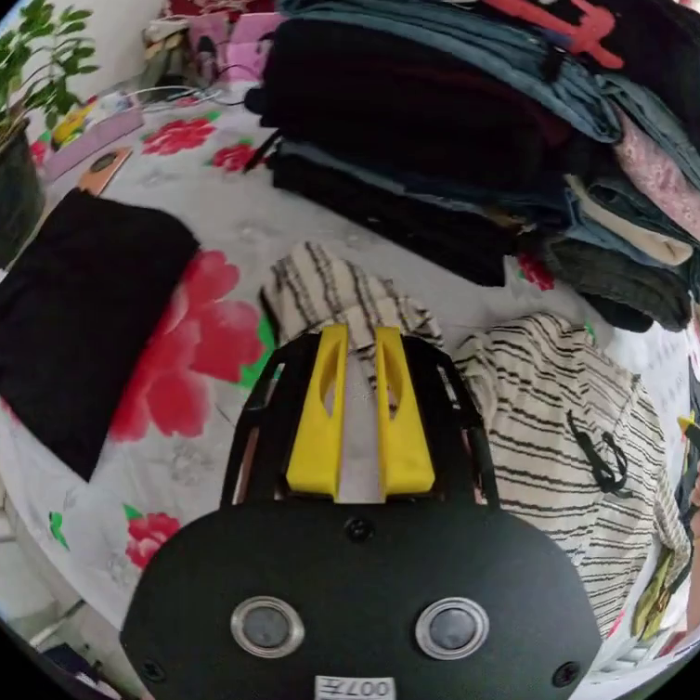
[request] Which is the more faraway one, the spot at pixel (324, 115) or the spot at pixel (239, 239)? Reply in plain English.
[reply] The spot at pixel (239, 239) is deeper.
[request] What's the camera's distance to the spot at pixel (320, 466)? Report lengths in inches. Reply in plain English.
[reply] I'd say 2.6 inches.
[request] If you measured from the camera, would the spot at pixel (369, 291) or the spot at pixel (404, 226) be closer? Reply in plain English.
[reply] The spot at pixel (369, 291) is in front.
